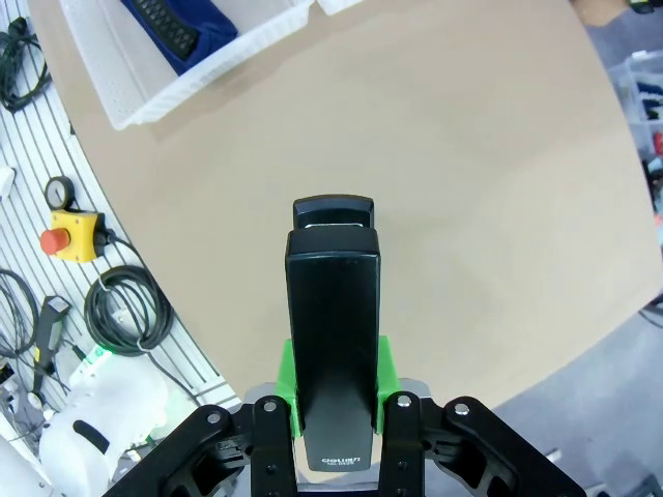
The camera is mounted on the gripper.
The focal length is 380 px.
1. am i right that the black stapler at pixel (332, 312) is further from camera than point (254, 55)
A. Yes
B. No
B
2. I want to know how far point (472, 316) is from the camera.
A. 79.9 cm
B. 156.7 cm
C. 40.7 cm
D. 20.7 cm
C
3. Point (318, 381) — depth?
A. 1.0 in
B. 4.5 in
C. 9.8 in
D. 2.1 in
B
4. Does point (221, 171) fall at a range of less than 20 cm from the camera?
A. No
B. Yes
A
